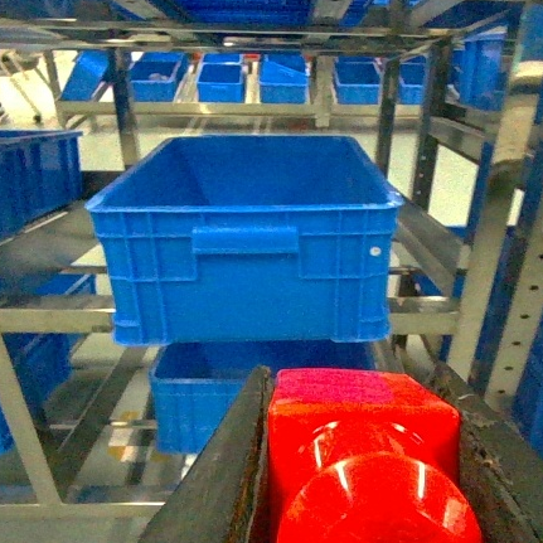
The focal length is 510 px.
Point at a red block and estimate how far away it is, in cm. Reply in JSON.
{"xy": [362, 459], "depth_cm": 7.0}
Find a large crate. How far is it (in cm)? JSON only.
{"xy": [248, 252], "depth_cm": 51.6}
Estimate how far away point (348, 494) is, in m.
0.065
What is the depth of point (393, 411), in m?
0.080
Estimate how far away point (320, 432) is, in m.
0.078
